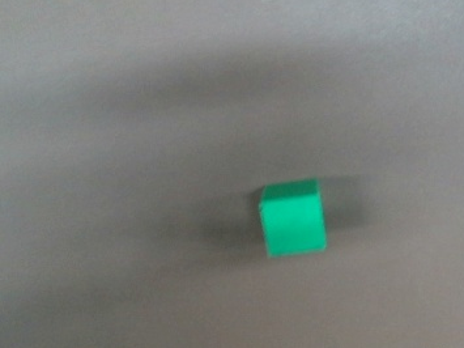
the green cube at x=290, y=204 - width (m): 0.036
